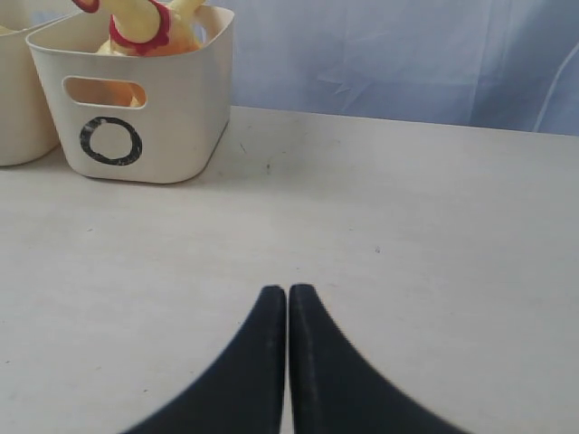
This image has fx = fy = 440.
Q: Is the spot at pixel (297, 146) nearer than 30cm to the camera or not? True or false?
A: false
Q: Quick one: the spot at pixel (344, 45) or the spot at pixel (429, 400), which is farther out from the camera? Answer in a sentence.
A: I think the spot at pixel (344, 45).
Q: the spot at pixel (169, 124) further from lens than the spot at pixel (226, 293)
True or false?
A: true
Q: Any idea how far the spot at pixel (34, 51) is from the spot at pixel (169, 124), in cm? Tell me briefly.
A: ~13.3cm
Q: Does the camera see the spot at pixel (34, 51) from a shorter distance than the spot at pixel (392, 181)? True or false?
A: true
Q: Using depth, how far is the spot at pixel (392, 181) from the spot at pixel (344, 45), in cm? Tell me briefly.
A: About 32.8cm, straight-line.
